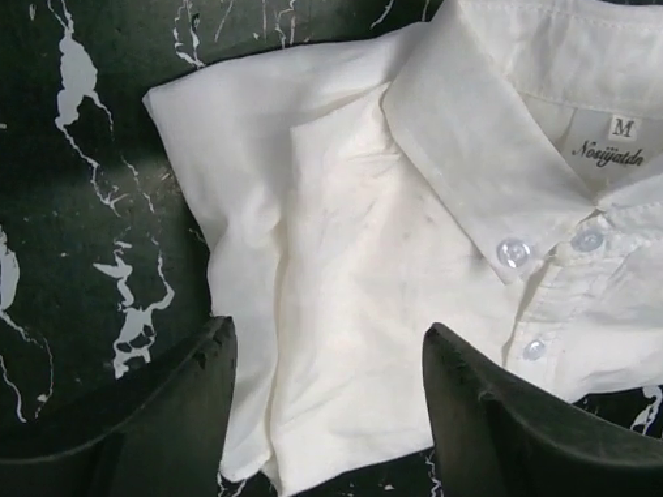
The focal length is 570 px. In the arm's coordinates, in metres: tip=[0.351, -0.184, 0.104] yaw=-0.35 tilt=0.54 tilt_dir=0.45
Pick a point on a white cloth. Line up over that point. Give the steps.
White cloth: pixel (563, 172)
Spot straight below the gripper: (263, 237)
Offset right in the picture ≈ 0.105 m
Offset up in the picture ≈ 0.018 m
Picture right, in the arm's axes = (cos(yaw), sin(yaw)) = (cos(-0.35), sin(-0.35)) = (0.939, -0.343)
Picture up, in the arm's axes = (-sin(yaw), cos(yaw)) = (0.343, 0.939)
Move = offset right * picture right + offset up * picture up = 0.105 * (0.939, -0.343) + 0.018 * (0.343, 0.939) = (0.105, -0.019) m
New position = tip + move = (0.351, -0.184) + (0.105, -0.019) = (0.456, -0.203) m
Length of the move = sqrt(0.105^2 + (-0.019)^2) = 0.107 m
Lined up before moving (within 0.02 m)? 0.107 >= 0.02, so no
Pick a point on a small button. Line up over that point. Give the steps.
Small button: pixel (513, 251)
Spot straight below the gripper: (263, 237)
Offset right in the picture ≈ 0.097 m
Offset up in the picture ≈ -0.017 m
Picture right, in the arm's axes = (cos(yaw), sin(yaw)) = (cos(-0.35), sin(-0.35)) = (0.939, -0.343)
Picture up, in the arm's axes = (-sin(yaw), cos(yaw)) = (0.343, 0.939)
Move = offset right * picture right + offset up * picture up = 0.097 * (0.939, -0.343) + (-0.017) * (0.343, 0.939) = (0.085, -0.049) m
New position = tip + move = (0.351, -0.184) + (0.085, -0.049) = (0.436, -0.233) m
Length of the move = sqrt(0.085^2 + (-0.049)^2) = 0.098 m
Lined up before moving (within 0.02 m)? 0.098 >= 0.02, so no
